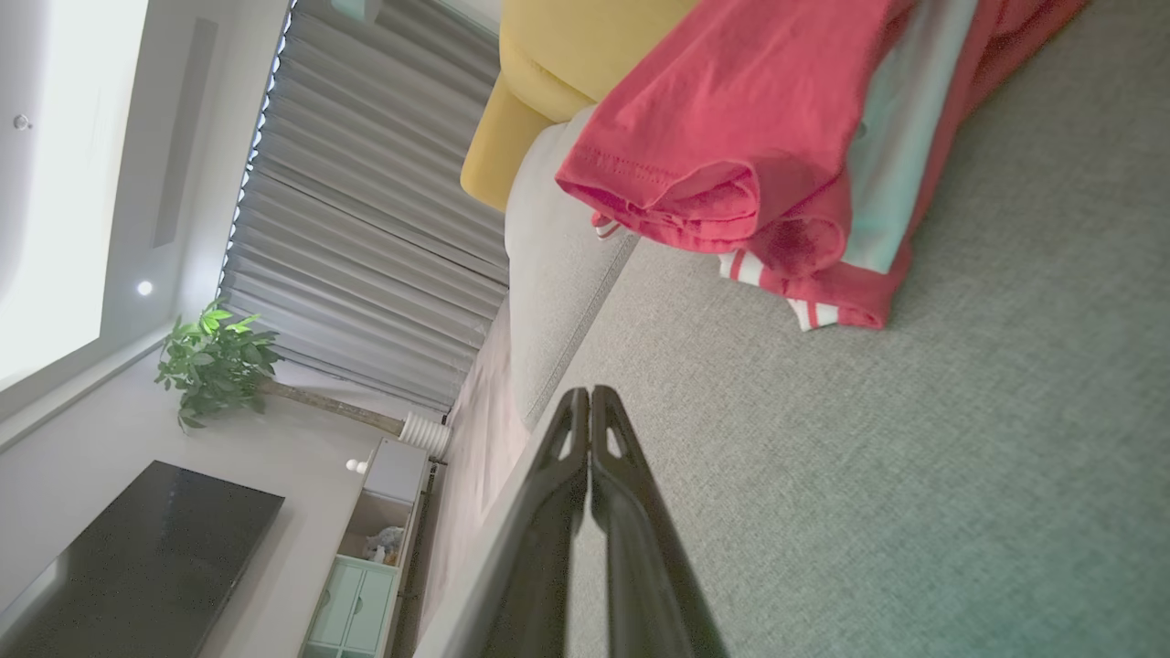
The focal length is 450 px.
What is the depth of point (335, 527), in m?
2.68
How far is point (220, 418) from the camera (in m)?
2.93
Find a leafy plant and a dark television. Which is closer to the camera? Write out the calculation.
Leafy plant: at (217, 359), depth: about 281.5 cm
Dark television: at (128, 597), depth: about 180.4 cm
Comparison: 180.4 < 281.5
Closer to the camera: dark television
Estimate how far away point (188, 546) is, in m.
2.10
